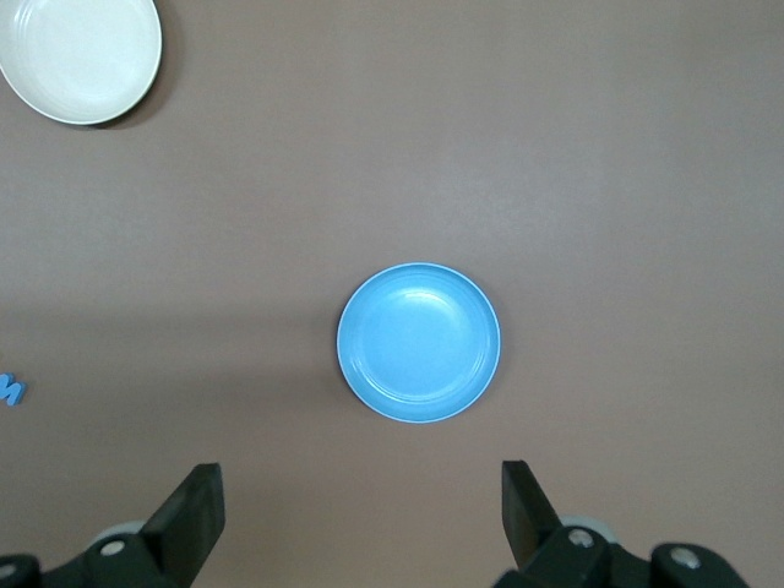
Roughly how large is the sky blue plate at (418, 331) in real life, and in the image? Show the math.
Real size: about 19.8 cm
Edges: (337, 343), (500, 343)
Size in pixels = 500 - 337 = 163 px
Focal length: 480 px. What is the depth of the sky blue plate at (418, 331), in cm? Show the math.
Distance = focal length * real size / size in pixels = 480 * 19.8 / 163 = 58.3 cm
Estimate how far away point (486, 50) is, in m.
0.562
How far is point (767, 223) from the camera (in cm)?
57.1
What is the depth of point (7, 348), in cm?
61.0
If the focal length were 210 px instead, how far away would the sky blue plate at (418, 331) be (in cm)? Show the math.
Distance = focal length * real size / size in pixels = 210 * 19.8 / 163 = 25.5 cm
